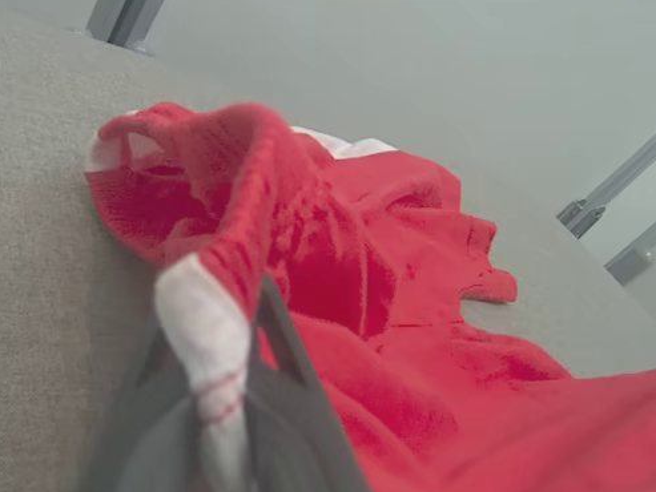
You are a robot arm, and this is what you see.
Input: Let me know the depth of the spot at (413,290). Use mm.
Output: It's roughly 325 millimetres from the lens.
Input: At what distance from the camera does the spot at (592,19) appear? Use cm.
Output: It's about 94.5 centimetres away.
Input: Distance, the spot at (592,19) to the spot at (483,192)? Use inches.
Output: It comes to 19.0 inches.
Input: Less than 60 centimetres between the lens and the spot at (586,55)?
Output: Nope.
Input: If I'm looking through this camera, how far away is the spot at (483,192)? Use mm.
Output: Roughly 608 millimetres from the viewpoint.
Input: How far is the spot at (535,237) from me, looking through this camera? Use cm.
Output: That's 59.0 centimetres.
